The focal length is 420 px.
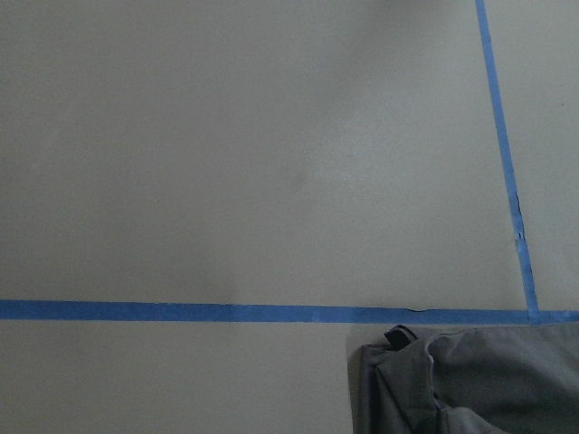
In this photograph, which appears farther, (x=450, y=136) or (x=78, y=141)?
(x=450, y=136)

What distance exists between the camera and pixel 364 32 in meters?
0.33

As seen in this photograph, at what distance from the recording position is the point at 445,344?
0.28m

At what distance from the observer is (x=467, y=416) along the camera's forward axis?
0.25 meters

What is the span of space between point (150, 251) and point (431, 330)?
186 mm

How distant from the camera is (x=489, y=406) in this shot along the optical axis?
0.27 meters

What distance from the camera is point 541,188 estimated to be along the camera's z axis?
0.34 m

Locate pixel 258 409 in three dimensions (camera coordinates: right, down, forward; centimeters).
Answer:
(-1.8, 10.7, 23.7)

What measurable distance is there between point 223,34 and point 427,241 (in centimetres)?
20.6

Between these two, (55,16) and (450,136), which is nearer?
(55,16)

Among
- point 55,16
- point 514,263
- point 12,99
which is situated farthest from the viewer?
point 514,263

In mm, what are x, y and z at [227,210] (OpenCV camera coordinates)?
(-39, -6, 263)

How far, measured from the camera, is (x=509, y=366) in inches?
11.16

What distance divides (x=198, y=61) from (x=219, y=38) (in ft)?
0.08

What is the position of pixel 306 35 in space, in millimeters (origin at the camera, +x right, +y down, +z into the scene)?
(12, -139, 317)

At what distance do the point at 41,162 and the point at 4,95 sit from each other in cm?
4.8

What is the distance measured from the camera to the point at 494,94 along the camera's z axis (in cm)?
35.3

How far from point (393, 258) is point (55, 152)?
0.22m

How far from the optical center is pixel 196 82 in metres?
0.28

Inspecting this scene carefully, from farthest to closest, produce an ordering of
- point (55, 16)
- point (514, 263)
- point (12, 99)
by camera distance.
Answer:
point (514, 263), point (55, 16), point (12, 99)

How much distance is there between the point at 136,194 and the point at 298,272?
4.31 inches

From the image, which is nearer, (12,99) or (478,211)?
(12,99)

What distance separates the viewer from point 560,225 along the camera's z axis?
1.096 ft
